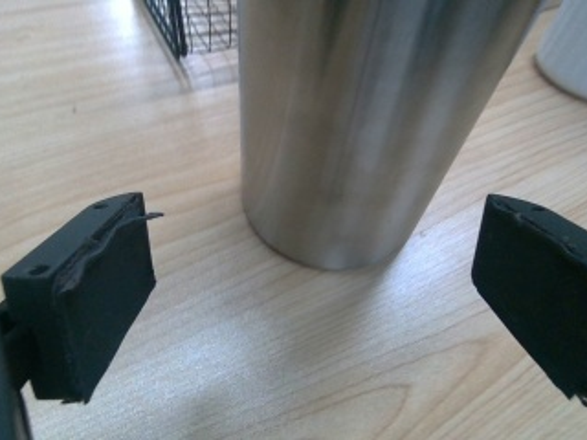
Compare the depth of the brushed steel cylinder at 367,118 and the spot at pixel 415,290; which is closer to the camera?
The brushed steel cylinder at 367,118

